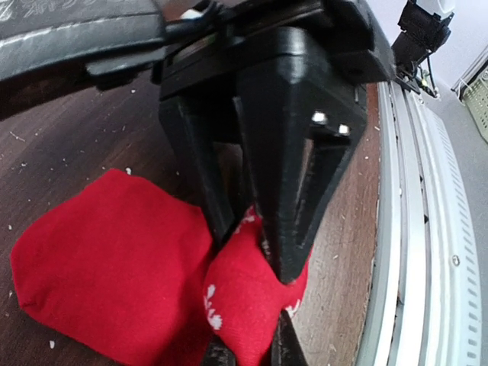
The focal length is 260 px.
Operator: Horizontal position check: is the metal rail at pixel (397, 229) right or left of the red sock at pixel (114, 252) in the image?
Robot: Right.
Operator: If the gripper picked up the metal rail at pixel (397, 229), would it bring it closer to the camera or farther from the camera to place it at the red sock at pixel (114, 252)?
Robot: Closer.
Operator: Up or down: which image direction moves the gripper away from the red sock at pixel (114, 252)?
Robot: Down.
